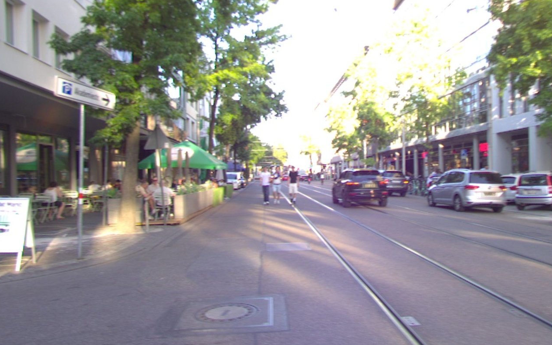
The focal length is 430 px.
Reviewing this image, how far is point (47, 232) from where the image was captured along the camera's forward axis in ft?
40.8

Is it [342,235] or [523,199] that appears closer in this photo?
[342,235]

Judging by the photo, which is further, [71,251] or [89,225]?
[89,225]

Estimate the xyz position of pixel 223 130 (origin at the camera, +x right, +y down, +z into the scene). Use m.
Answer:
(-4.73, -3.80, 41.32)

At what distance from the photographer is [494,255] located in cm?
771

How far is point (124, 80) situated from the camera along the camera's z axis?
11.2 meters

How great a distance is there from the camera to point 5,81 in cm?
1058

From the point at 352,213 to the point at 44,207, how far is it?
10780 mm

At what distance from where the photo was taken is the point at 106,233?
41.3ft

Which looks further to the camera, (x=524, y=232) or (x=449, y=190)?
(x=449, y=190)

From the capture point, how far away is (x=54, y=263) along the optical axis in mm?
8332

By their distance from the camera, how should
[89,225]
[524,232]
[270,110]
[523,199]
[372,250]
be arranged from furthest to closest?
1. [270,110]
2. [523,199]
3. [89,225]
4. [524,232]
5. [372,250]

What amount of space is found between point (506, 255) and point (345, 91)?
37178 millimetres

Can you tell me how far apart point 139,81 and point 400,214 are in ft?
32.9

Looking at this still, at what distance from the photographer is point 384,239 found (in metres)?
10.2

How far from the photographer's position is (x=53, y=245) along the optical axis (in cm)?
1050

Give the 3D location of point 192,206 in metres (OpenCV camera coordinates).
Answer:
(-3.07, 1.25, 16.73)

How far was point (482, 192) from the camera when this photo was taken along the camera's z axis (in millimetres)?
15117

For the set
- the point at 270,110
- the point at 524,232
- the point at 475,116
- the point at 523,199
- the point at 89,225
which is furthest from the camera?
the point at 270,110

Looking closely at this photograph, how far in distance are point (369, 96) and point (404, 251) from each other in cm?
3619

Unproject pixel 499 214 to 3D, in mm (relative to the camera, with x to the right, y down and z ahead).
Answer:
(8467, 1554, 15633)

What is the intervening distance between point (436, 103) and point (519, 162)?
8056mm

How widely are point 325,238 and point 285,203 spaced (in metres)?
12.8
